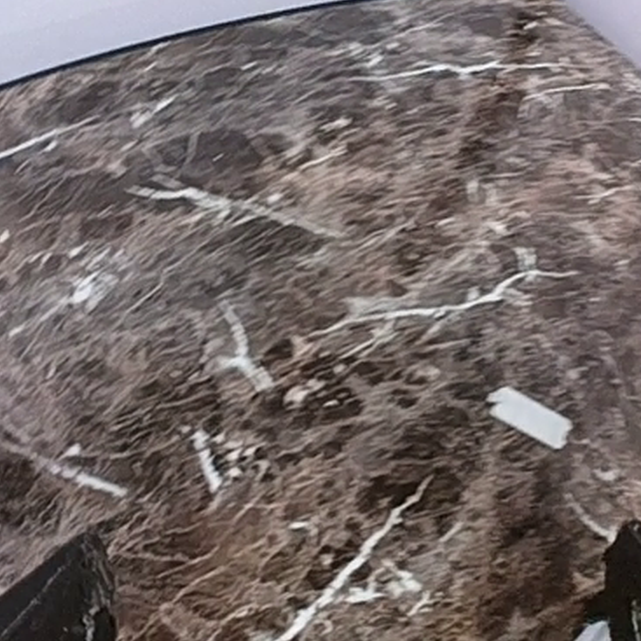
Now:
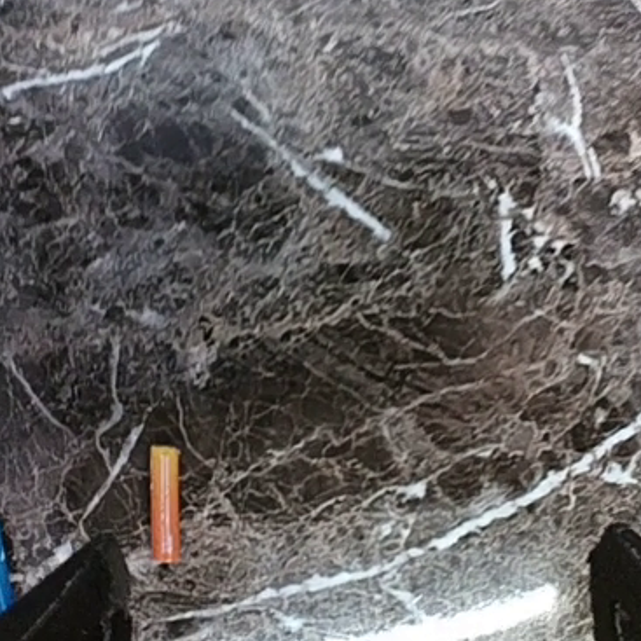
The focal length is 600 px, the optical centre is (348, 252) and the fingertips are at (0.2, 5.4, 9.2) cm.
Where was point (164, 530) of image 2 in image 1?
out of view
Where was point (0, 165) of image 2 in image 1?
out of view
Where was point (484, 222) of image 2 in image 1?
[188, 458]
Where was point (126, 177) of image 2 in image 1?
out of view
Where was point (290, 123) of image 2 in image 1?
[40, 438]
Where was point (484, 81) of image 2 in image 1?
[163, 353]
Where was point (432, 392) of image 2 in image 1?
[188, 584]
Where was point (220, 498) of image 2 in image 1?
out of view
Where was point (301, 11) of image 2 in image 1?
[26, 352]
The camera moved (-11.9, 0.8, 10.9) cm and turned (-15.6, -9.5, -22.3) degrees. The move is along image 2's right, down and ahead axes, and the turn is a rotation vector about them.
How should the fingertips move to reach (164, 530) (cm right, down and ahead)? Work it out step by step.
Same point in image 1: out of view, so can't triangulate
Estimated depth ≈ 18.9 cm
Right of the camera ≈ -6.5 cm
Down from the camera ≈ 9.8 cm
Offset = (right, down, depth) − fingertips = (-6.5, 9.8, 18.9) − (0.2, 5.4, 9.2) = (-6.7, 4.4, 9.7) cm
Would closing now pinch that exact spot? no
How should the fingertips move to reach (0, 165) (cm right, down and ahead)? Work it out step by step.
Same point in image 1: out of view, so can't triangulate
Estimated depth ≈ 21.8 cm
Right of the camera ≈ -14.4 cm
Down from the camera ≈ -3.6 cm
Offset = (right, down, depth) − fingertips = (-14.4, -3.6, 21.8) − (0.2, 5.4, 9.2) = (-14.6, -9.0, 12.6) cm
Would closing now pinch that exact spot? no
